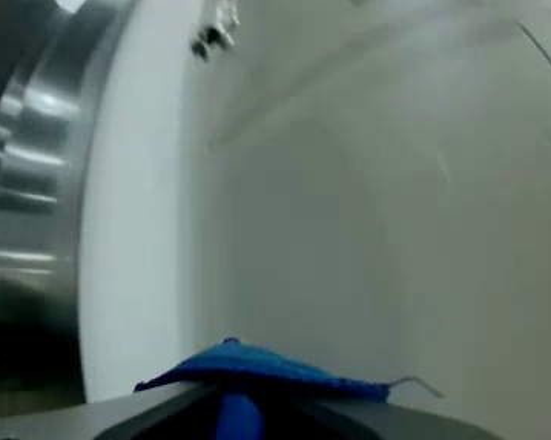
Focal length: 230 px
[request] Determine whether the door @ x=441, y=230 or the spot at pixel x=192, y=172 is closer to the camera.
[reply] door @ x=441, y=230
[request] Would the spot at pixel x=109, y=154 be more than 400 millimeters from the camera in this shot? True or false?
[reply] False
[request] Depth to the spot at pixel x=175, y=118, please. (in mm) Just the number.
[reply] 295
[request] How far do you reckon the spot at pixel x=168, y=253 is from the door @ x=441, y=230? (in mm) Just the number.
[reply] 238
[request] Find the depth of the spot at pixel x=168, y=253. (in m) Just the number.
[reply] 0.234
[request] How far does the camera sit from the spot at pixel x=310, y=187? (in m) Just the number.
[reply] 0.139
